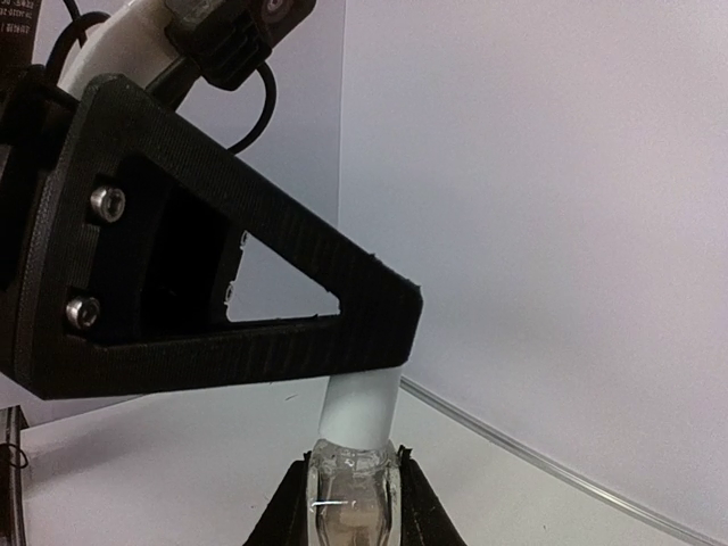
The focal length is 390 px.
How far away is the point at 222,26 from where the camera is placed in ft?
0.320

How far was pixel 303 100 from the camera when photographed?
0.752 m

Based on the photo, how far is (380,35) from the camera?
0.688m

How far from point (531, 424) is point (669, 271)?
33.8 centimetres

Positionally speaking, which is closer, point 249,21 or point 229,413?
point 249,21

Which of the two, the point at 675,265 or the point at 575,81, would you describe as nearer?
the point at 675,265

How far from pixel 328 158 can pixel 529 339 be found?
1.817ft

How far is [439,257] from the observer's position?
690 mm

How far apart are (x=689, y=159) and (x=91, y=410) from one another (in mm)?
1025

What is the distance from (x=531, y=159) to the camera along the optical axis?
51.8 centimetres

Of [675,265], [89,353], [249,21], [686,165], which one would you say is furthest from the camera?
[675,265]

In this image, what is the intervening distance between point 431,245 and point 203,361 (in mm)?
657

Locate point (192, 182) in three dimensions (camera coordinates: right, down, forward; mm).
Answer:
(-29, -16, 64)

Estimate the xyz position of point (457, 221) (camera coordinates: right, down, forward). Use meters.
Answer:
(0.172, -0.089, 0.645)

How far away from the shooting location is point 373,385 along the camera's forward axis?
83 millimetres

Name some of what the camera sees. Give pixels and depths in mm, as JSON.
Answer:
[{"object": "bottle", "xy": [349, 513], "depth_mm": 77}]

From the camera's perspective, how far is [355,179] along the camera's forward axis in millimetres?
828

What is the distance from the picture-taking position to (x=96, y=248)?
63 mm
